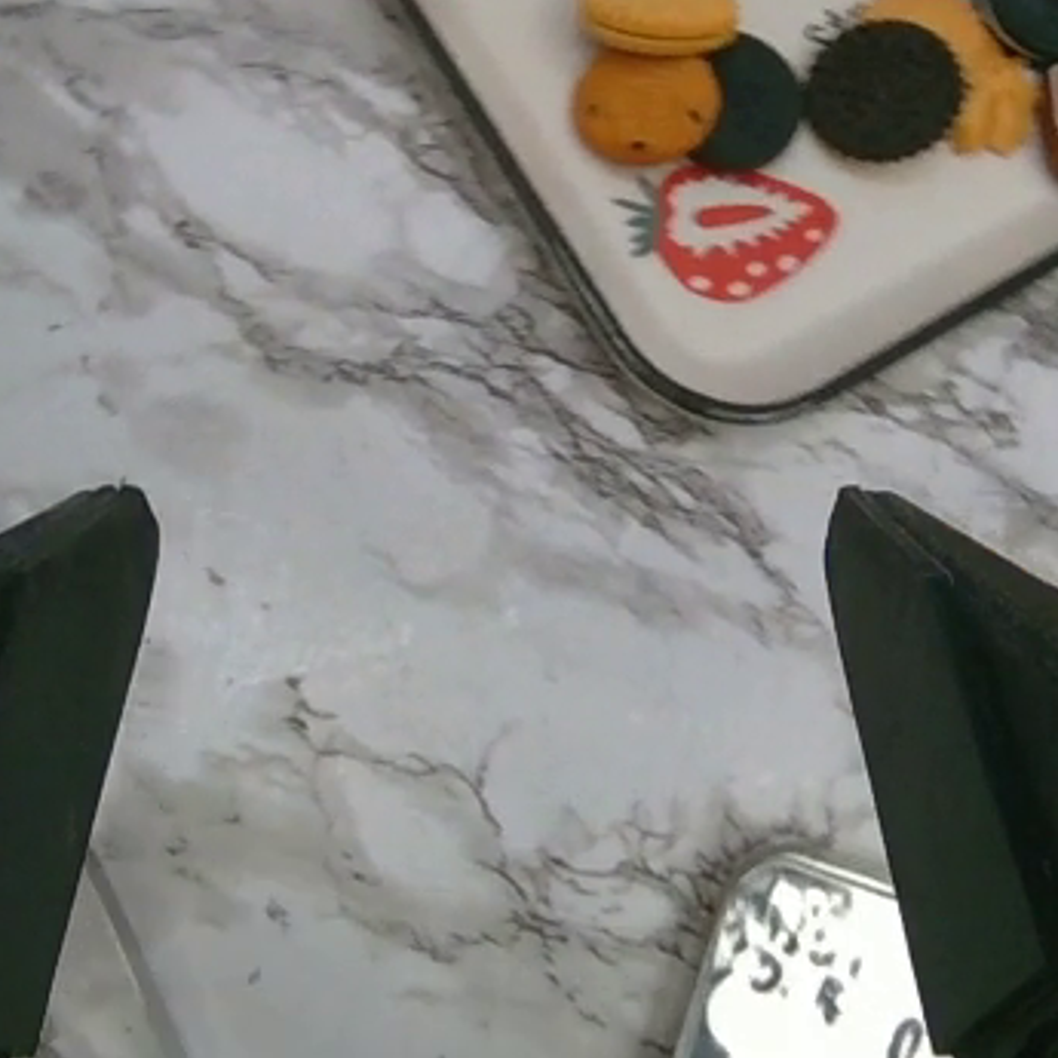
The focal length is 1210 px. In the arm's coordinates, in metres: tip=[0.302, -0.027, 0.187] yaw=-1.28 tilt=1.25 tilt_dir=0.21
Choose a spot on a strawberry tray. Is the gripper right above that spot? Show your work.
Strawberry tray: pixel (501, 170)
Where the gripper would land: (370, 677)
Gap right in the image ≈ 0.030 m
Gap up in the image ≈ 0.138 m
Image right, in the arm's axes = (cos(yaw), sin(yaw)) = (cos(-1.28), sin(-1.28)) = (0.287, -0.958)
Image up, in the arm's axes = (-sin(yaw), cos(yaw)) = (0.958, 0.287)
Move = gap right · image right + gap up · image up = 0.030 · (0.287, -0.958) + 0.138 · (0.958, 0.287) = (0.141, 0.011) m
New position = tip + move = (0.302, -0.027) + (0.141, 0.011) = (0.443, -0.016) m
Length of the move = √(0.141² + 0.011²) = 0.141 m
Lined up (within 0.02 m)? 0.141 ≥ 0.02, so no
